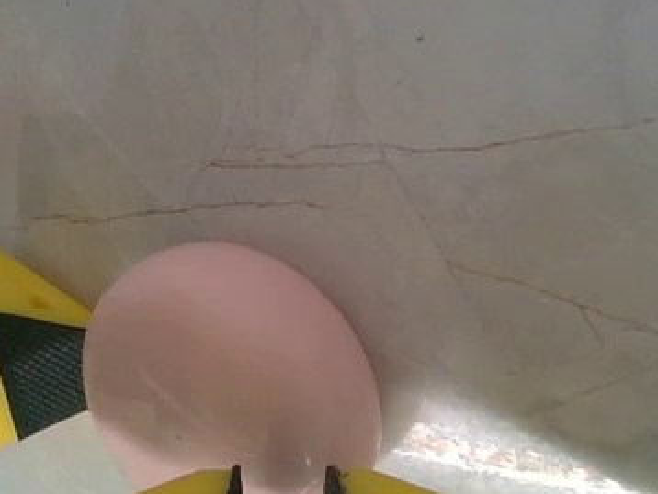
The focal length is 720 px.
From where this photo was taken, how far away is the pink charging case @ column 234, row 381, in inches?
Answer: 4.0
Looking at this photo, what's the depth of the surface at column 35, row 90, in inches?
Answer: 4.9
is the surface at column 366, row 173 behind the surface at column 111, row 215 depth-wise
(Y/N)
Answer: N
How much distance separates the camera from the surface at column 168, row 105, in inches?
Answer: 4.4
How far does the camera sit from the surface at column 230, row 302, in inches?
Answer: 3.9
